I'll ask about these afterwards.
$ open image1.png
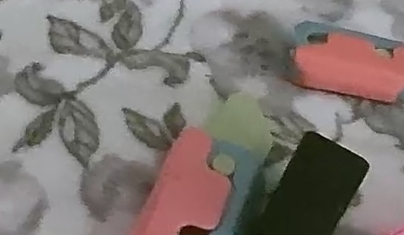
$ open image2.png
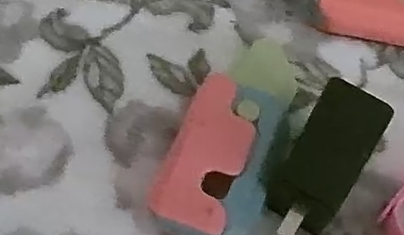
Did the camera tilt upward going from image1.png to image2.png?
No.
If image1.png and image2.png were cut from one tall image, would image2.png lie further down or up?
Down.
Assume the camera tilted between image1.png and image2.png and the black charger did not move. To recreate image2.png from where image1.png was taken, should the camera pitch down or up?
Down.
